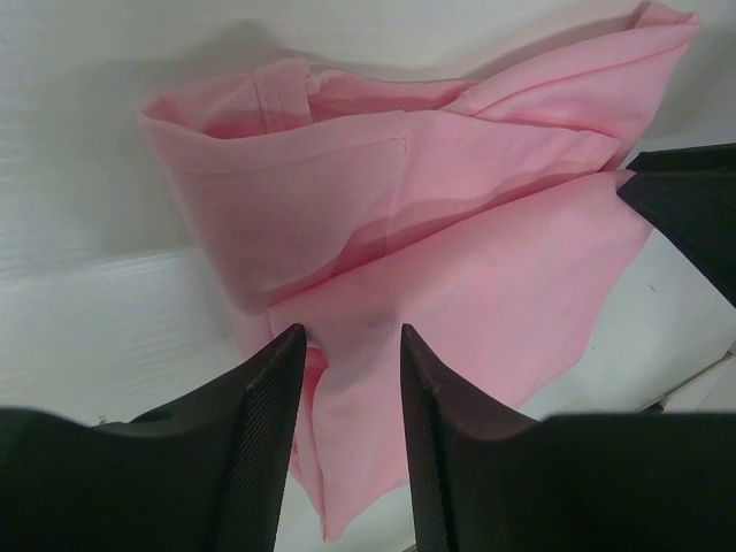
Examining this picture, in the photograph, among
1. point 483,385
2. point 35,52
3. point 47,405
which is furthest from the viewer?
point 483,385

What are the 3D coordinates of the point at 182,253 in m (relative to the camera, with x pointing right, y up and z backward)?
(-0.063, 0.009, -0.154)

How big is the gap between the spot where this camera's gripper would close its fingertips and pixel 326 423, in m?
0.047

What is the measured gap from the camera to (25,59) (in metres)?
0.107

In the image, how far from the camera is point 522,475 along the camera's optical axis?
4.0 cm

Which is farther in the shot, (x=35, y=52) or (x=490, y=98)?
(x=490, y=98)

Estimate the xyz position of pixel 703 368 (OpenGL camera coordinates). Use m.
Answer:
(0.499, -0.131, -0.665)

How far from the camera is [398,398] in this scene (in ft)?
0.624

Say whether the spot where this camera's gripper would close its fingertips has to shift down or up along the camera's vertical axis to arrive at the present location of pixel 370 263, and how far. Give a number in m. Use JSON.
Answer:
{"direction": "up", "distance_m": 0.023}

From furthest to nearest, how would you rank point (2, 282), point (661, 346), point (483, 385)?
point (661, 346) > point (483, 385) > point (2, 282)

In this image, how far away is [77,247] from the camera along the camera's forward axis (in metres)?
0.136

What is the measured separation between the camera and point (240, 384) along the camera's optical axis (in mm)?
92

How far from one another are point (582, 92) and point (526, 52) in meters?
0.029

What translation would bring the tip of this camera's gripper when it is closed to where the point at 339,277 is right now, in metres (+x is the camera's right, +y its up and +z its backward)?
(-0.004, 0.018, -0.014)

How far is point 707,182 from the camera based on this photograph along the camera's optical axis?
0.192 metres

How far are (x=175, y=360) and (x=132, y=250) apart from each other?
5.2cm

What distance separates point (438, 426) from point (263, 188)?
0.089 metres

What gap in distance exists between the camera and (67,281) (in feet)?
0.457

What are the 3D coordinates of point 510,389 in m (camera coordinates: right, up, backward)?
(0.080, -0.061, -0.253)

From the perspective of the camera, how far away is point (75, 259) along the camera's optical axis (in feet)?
0.450

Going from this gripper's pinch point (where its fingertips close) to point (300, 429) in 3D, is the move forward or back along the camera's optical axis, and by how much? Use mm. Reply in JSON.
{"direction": "forward", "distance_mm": 28}

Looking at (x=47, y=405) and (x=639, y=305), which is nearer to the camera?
(x=47, y=405)

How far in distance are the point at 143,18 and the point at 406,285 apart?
0.111 metres

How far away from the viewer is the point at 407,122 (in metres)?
0.149

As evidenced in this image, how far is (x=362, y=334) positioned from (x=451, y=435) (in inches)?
3.93

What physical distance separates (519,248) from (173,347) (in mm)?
146

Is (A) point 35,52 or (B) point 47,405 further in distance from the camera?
(B) point 47,405
